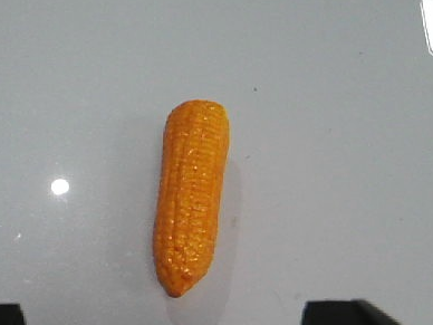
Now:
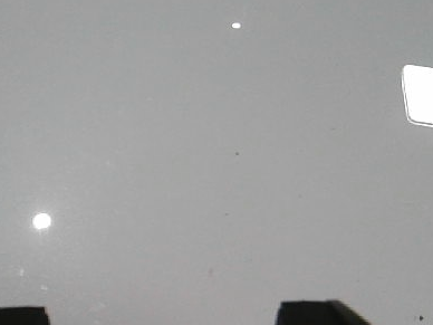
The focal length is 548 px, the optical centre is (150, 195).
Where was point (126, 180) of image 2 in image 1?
[134, 128]
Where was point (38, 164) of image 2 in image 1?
[36, 118]
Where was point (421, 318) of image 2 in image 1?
out of view
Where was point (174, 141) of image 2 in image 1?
[184, 81]
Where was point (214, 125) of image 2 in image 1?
[228, 60]
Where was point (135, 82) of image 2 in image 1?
[137, 19]
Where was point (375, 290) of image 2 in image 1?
[420, 229]
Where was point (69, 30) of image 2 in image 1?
out of view
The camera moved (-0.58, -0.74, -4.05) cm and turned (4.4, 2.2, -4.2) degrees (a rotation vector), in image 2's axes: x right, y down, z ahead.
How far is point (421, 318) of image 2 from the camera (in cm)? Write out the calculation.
Same point in image 1: out of view, so can't triangulate
Depth ≈ 39.5 cm
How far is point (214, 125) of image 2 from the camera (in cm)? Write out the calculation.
Same point in image 1: (228, 60)
Lens distortion: small
Without the rotation = (228, 60) rotated by (-4.4, -2.2, 4.2) degrees = (214, 110)
Shift in y = 110 - 125 = -15 px
Pixels from centre = 110 - 195 = -85 px
Depth = (focal length · move down - pixels from centre · move ahead) / shift = (548 · (-0.74) - (-85) · (-4.05)) / (-15) = (-405.52 - 344.25) / (-15) = -749.77 / (-15) = 50.0 cm
